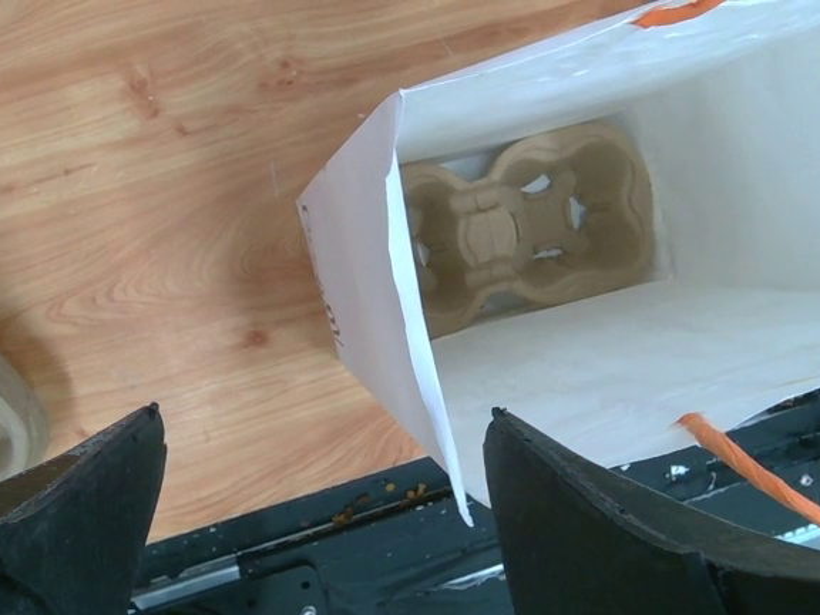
The straight-line distance between the gripper tips and the bag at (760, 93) is 273 mm.
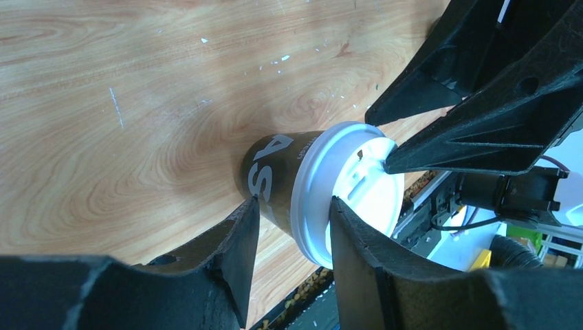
The straight-line distance between the gripper tips and the cup is 19 mm.
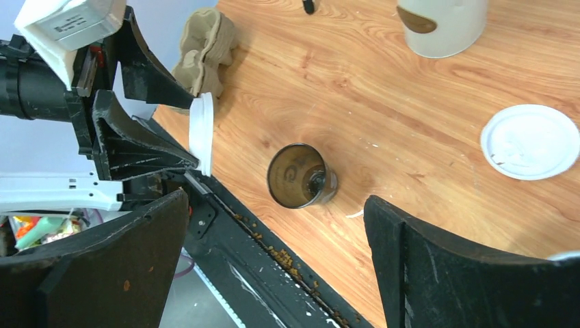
The straight-line distance between the gripper tips and the white lid at (530, 134) is 362 mm.
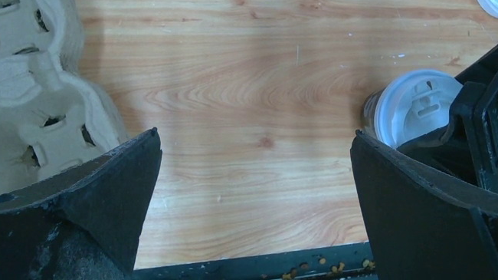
The straight-line distance between the gripper tips and the white lid at (418, 96) is 193 mm.
